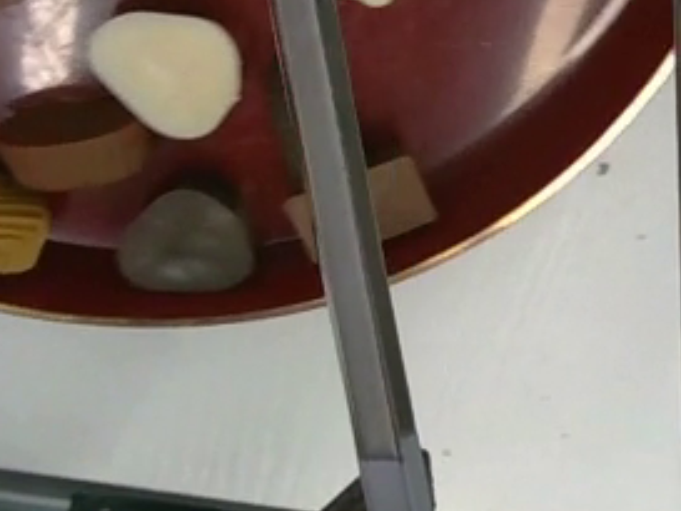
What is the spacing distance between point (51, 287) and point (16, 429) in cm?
6.8

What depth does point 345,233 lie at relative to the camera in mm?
105

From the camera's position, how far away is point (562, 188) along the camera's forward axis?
1.037 feet

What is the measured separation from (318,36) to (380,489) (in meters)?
0.044

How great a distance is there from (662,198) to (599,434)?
89 mm

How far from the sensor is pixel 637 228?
32.3cm

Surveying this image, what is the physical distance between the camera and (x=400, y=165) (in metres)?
0.293

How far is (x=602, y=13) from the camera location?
28.8cm

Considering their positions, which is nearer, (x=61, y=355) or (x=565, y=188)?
(x=565, y=188)

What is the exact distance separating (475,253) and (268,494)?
4.33 inches

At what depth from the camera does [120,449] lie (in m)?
0.356

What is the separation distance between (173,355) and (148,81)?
9.5cm

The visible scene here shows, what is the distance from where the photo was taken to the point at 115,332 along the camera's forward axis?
0.337 metres

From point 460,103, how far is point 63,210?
10.9cm

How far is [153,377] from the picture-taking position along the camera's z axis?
0.344m

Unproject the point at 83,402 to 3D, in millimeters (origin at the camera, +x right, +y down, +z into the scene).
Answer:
(-75, 45, 348)

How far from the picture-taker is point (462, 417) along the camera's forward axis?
1.159 feet

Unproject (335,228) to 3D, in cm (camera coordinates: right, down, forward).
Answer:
(0.0, -0.3, 10.5)

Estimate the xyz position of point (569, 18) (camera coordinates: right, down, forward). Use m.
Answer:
(0.062, -0.064, 0.290)
